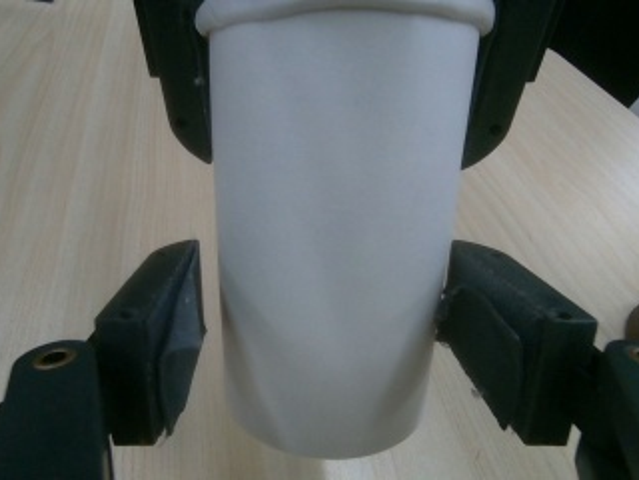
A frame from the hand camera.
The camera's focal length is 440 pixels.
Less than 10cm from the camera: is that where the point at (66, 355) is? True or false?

true

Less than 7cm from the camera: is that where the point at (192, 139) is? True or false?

false

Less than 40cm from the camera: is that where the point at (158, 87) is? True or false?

true

